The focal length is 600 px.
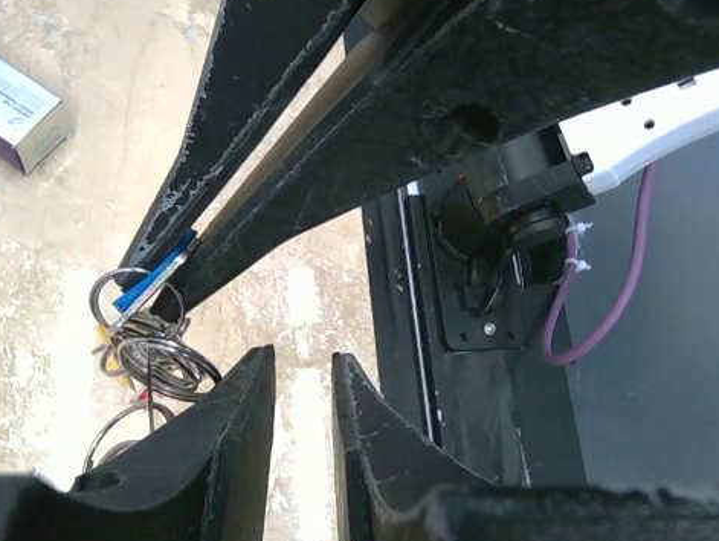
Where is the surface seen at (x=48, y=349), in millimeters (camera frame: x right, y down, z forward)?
(-201, 51, 375)

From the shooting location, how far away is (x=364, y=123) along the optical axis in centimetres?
8.2

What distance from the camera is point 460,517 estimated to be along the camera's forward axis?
0.124ft

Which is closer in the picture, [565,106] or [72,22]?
[565,106]

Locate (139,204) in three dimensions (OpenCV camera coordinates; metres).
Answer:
(-0.160, -0.048, 0.424)

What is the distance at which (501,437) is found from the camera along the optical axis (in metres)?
0.444

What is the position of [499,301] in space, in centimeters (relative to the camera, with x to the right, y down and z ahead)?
(11.0, 2.5, 47.3)

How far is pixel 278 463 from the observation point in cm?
39.6

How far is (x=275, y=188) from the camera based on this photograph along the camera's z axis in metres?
0.095

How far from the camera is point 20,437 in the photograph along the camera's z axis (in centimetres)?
35.5

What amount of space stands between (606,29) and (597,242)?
50.0cm

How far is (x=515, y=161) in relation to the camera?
14.31 inches

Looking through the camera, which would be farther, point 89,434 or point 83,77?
point 83,77

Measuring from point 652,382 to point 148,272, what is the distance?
0.484 m

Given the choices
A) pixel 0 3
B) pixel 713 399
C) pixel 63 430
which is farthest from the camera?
pixel 713 399

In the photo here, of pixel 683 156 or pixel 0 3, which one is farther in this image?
pixel 683 156

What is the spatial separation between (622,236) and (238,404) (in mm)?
505

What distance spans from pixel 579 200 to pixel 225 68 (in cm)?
32.5

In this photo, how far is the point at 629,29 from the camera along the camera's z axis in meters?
0.061

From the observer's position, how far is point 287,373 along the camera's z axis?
0.417 metres

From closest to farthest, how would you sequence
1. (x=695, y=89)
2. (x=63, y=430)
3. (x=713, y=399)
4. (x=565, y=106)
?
(x=565, y=106), (x=695, y=89), (x=63, y=430), (x=713, y=399)

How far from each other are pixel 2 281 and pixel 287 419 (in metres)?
0.210
